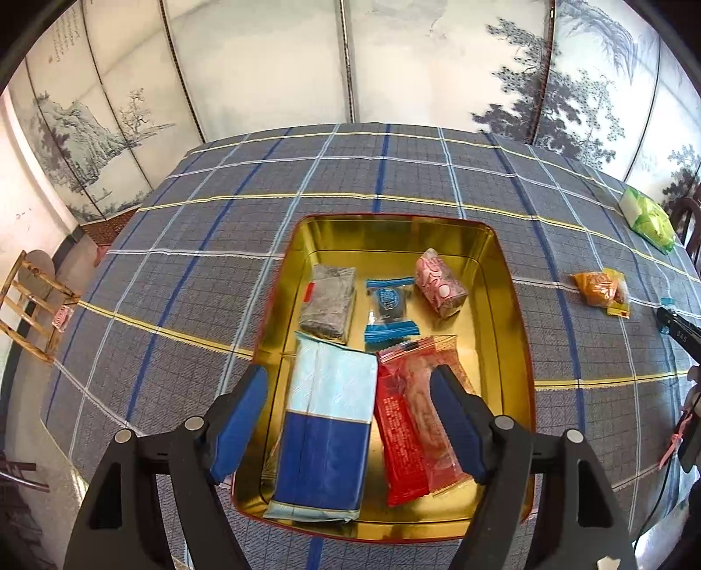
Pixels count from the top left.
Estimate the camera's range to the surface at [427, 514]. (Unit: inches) 5.3 inches
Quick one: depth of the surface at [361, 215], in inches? 9.0 inches
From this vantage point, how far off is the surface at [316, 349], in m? 0.171 meters
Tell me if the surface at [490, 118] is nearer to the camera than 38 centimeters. no
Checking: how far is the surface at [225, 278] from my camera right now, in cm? 26.5 centimeters
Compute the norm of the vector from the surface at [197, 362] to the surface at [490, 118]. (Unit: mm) 783 millimeters
